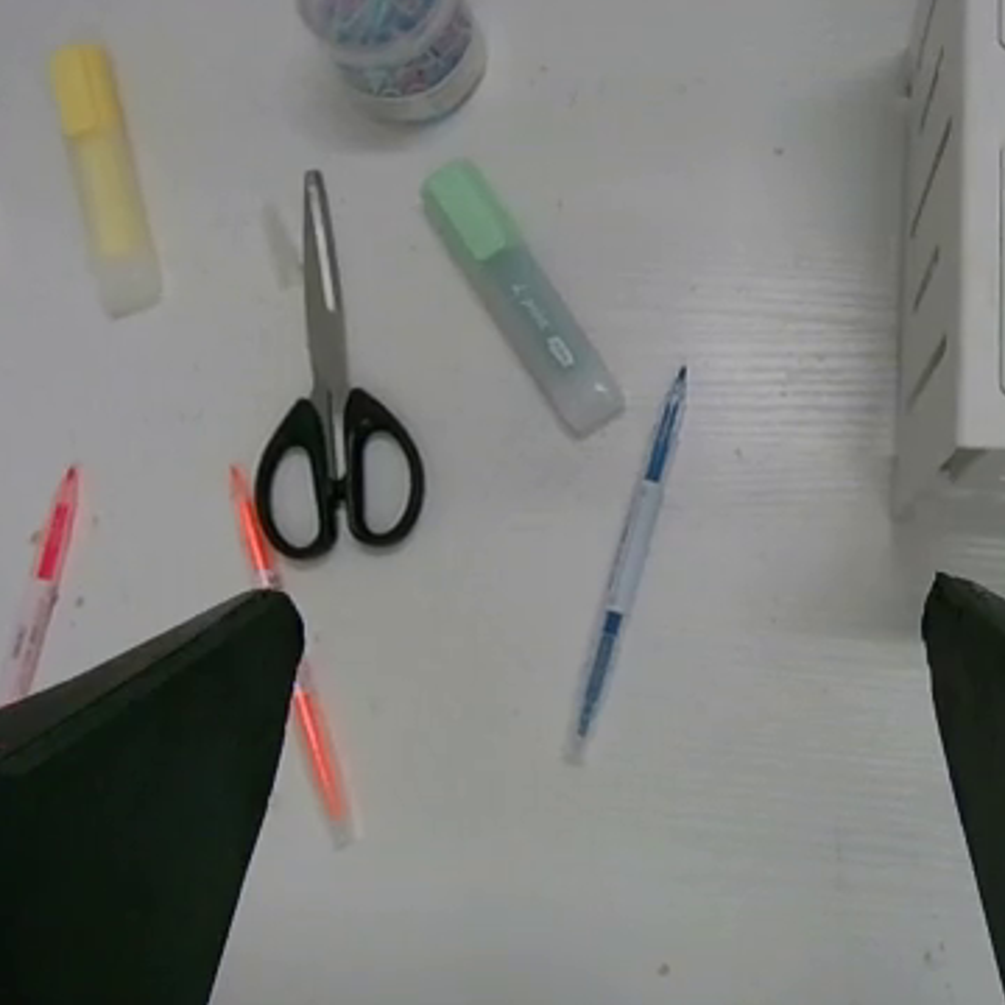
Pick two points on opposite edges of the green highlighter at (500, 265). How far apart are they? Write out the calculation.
True size ≈ 11.6 cm
Opposite edges: (438, 169), (602, 422)
Size in pixels = √((602 − 438)² + (422 − 169)²) = 302 px
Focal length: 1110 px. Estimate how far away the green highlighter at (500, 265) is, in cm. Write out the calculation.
Depth = focal length × true size ÷ size in pixels = 1110 × 11.6 ÷ 302 = 42.6 cm
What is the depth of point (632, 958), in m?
0.373
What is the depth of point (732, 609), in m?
0.392
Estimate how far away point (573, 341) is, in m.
0.406
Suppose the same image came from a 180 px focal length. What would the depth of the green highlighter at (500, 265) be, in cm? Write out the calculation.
Depth = focal length × true size ÷ size in pixels = 180 × 11.6 ÷ 302 = 6.9 cm
